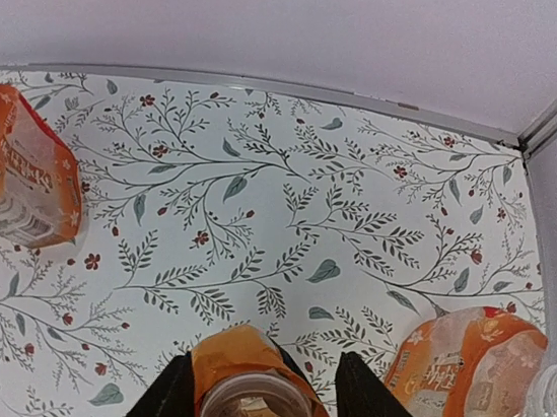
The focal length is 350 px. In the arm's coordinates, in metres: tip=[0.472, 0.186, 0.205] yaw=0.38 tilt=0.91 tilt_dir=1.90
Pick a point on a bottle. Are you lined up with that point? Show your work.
Bottle: at (9, 174)
Going straight down, the gripper lands at: (264, 369)
Gap right in the image ≈ -0.180 m
Gap up in the image ≈ 0.115 m
Image right, in the arm's axes = (cos(yaw), sin(yaw)) = (cos(0.38), sin(0.38)) = (0.929, 0.371)
Image up, in the arm's axes = (-sin(yaw), cos(yaw)) = (-0.371, 0.929)
Move = gap right × image right + gap up × image up = -0.180 × (0.929, 0.371) + 0.115 × (-0.371, 0.929) = (-0.210, 0.040) m
Goal = tip + move = (0.472, 0.186) + (-0.210, 0.040) = (0.262, 0.226) m
Distance to move = √((-0.210)² + 0.040²) = 0.214 m
Lined up (within 0.02 m)? 0.214 ≥ 0.02, so no
